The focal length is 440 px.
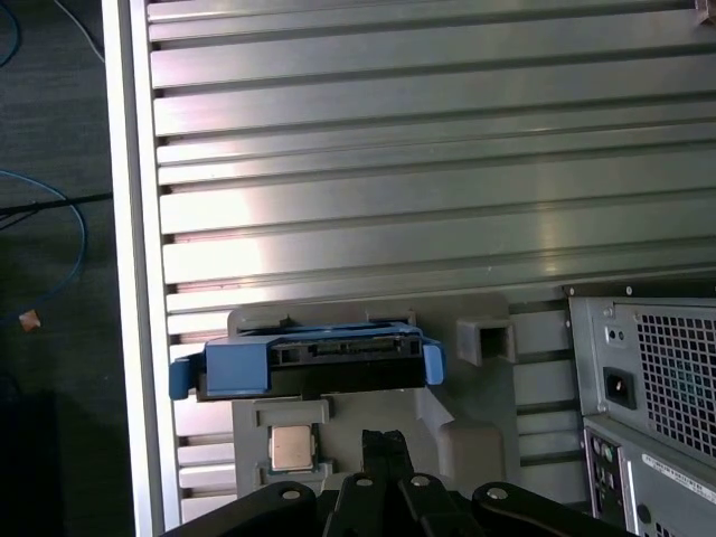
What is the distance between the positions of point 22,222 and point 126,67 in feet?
3.51

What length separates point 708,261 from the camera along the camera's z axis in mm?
352

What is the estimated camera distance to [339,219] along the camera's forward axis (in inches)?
13.82

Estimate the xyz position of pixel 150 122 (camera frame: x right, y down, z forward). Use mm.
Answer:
(-167, -121, 353)

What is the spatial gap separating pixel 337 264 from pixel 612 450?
0.765 feet

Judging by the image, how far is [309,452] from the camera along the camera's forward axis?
32.4 centimetres

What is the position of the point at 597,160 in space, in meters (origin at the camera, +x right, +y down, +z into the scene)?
(0.194, -0.091, 0.354)

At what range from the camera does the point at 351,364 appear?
0.19 meters

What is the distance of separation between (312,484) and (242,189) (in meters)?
0.23

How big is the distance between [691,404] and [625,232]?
157mm

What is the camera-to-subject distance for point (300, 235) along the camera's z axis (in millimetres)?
350

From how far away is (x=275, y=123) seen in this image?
354 millimetres

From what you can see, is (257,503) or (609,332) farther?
(609,332)

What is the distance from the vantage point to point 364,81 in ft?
1.17

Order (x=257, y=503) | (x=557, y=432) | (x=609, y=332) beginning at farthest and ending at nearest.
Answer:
(x=557, y=432)
(x=609, y=332)
(x=257, y=503)

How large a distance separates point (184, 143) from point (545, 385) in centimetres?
34.6

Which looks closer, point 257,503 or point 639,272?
point 257,503

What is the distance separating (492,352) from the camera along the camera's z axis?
0.33 m

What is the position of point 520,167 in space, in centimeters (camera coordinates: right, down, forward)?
(13.0, -8.5, 35.4)

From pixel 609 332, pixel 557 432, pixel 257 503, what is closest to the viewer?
pixel 257 503

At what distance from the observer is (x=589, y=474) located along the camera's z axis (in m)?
0.33

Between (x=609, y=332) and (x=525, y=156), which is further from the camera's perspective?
(x=525, y=156)

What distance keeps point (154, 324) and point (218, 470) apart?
0.12 m
